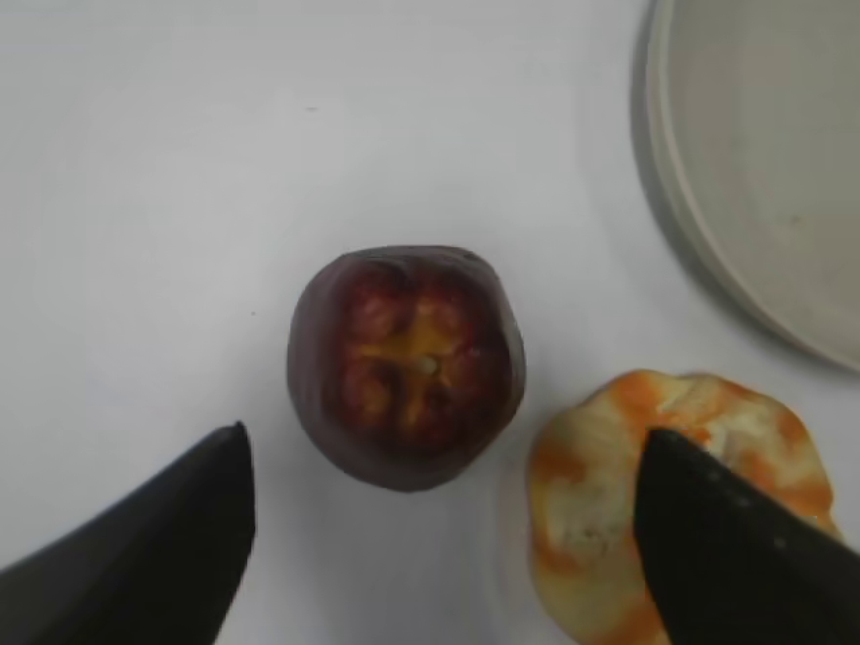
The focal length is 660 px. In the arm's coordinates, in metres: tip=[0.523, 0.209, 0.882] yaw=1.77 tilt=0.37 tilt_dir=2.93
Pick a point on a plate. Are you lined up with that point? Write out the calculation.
Plate: pixel (754, 79)
Where the gripper would land: (413, 436)
Error right in the picture ≈ 0.150 m
Error up in the picture ≈ 0.122 m
Picture right, in the arm's axes = (cos(yaw), sin(yaw)) = (cos(1.77), sin(1.77)) = (-0.198, 0.980)
Picture up, in the arm's axes = (-sin(yaw), cos(yaw)) = (-0.980, -0.198)
Move = error right × picture right + error up × picture up = 0.150 × (-0.198, 0.980) + 0.122 × (-0.980, -0.198) = (-0.149, 0.123) m
Goal = tip + move = (0.523, 0.209) + (-0.149, 0.123) = (0.374, 0.332) m
Length of the move = √((-0.149)² + 0.123²) = 0.193 m
Lined up (within 0.02 m)? 0.193 ≥ 0.02, so no
